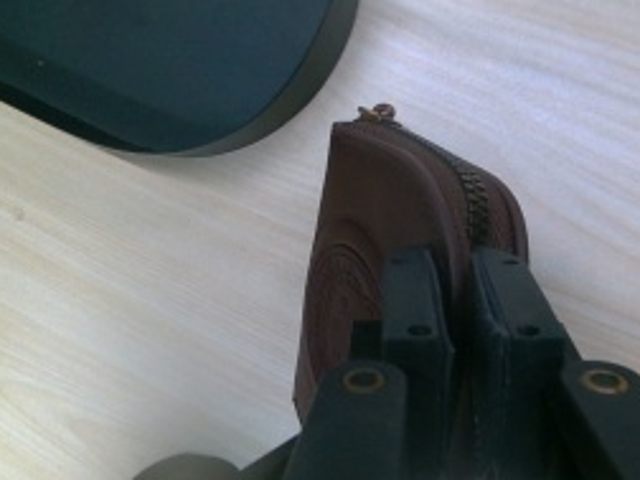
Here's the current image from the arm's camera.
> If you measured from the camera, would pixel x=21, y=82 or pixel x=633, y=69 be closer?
pixel x=633, y=69
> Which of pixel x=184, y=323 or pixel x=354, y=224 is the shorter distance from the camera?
pixel x=354, y=224
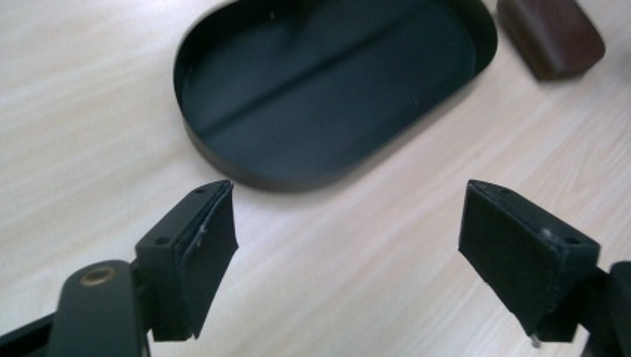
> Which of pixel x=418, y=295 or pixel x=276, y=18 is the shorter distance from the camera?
pixel x=418, y=295
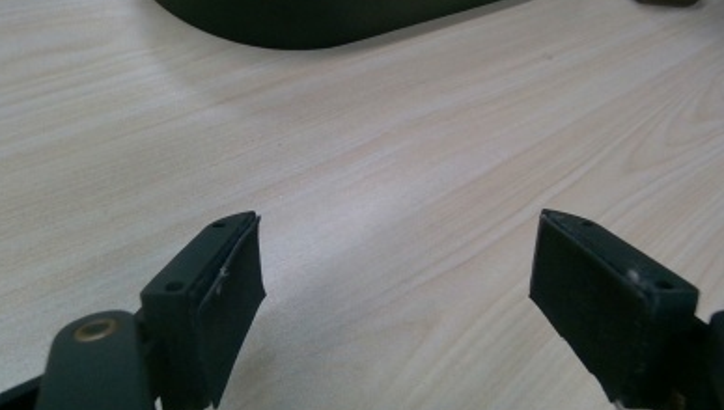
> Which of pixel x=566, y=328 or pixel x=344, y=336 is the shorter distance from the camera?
pixel x=566, y=328
